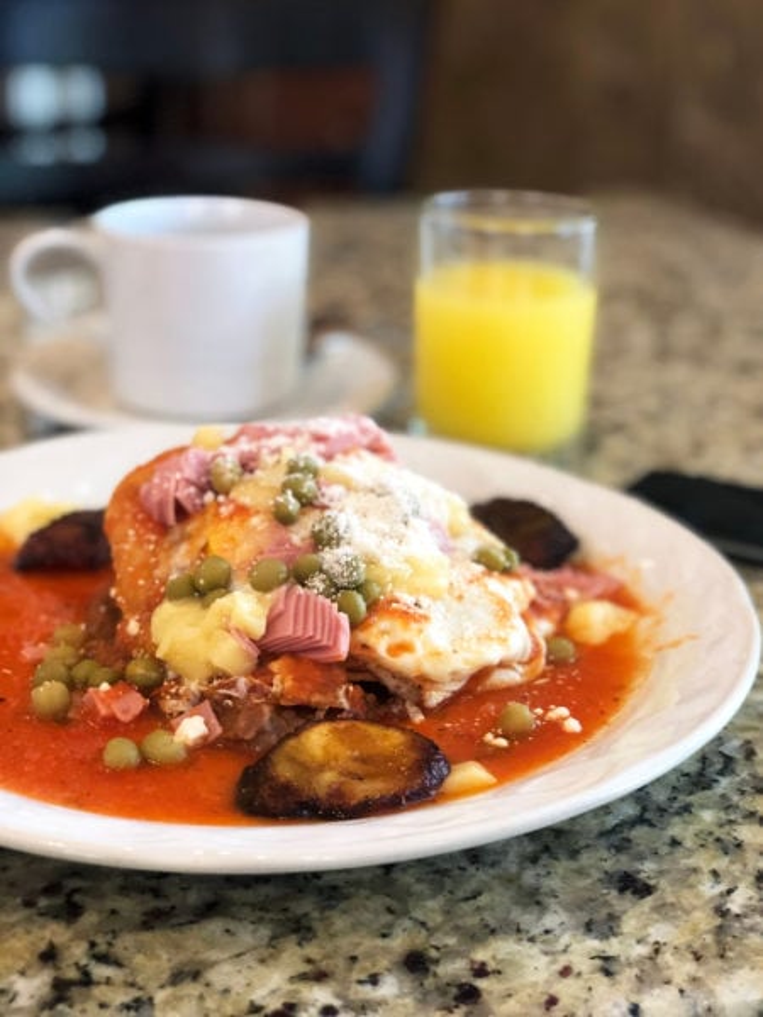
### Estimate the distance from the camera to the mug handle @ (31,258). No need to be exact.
around 79 cm

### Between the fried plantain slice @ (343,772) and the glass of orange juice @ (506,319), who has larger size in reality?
the glass of orange juice

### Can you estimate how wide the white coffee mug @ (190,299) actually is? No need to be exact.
around 9 cm

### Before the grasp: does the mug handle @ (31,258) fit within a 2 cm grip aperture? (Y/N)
N

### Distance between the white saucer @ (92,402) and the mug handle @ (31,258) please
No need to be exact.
around 7 cm

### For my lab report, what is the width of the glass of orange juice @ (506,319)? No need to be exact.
around 7 cm

